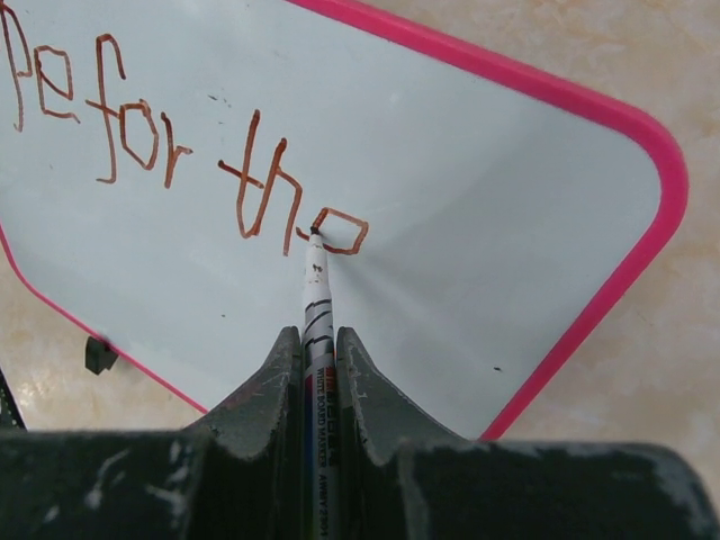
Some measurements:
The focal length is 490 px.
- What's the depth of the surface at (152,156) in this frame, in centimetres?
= 21.1
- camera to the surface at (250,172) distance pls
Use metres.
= 0.187
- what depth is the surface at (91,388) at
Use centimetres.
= 38.1
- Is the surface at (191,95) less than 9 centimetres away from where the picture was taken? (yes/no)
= no
